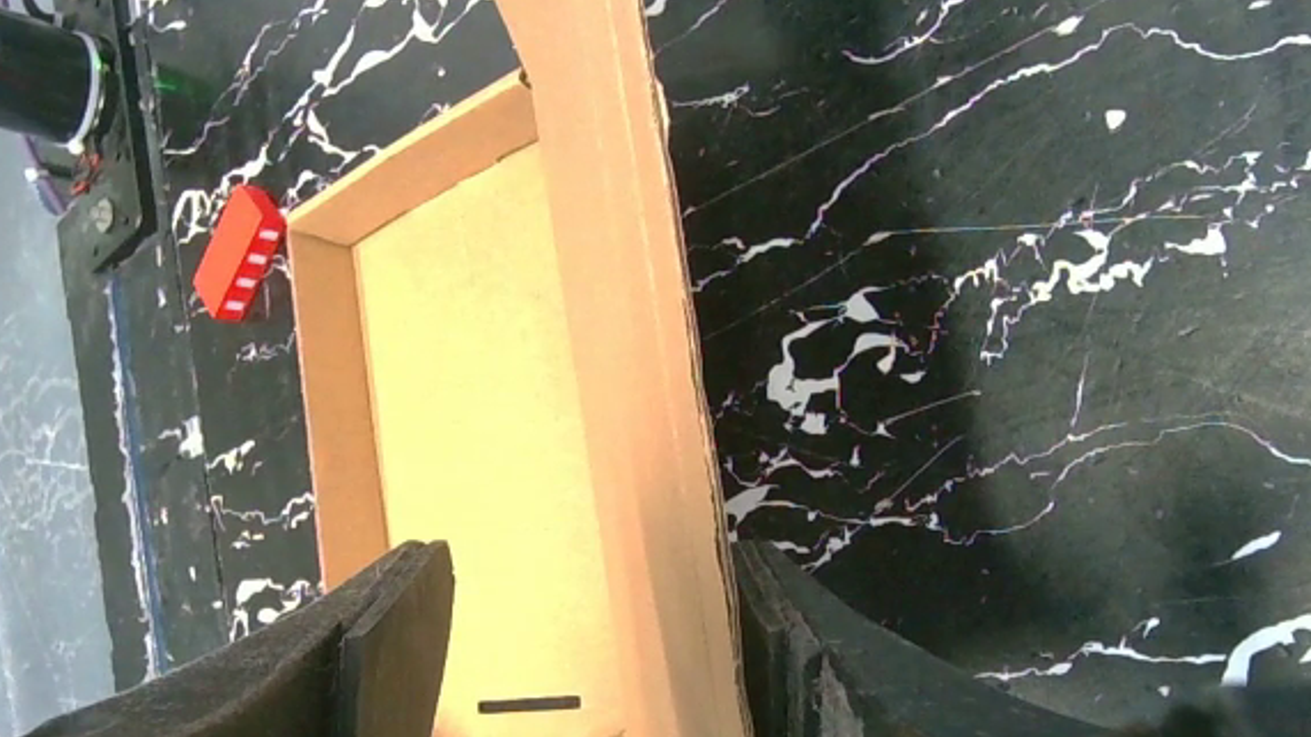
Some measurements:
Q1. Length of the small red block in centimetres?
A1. 6.2 cm

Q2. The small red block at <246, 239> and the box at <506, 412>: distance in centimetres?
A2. 17.5 cm

